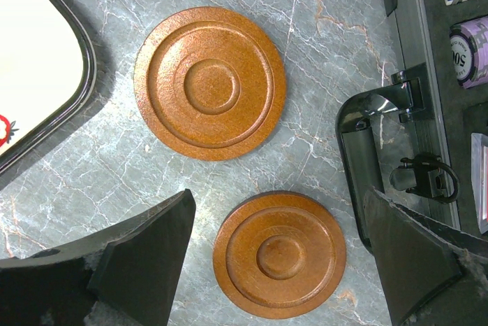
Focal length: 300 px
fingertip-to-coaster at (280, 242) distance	111 millimeters
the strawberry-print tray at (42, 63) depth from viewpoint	215 millimeters
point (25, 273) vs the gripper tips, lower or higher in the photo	Lower
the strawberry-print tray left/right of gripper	Left
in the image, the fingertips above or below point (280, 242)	Above
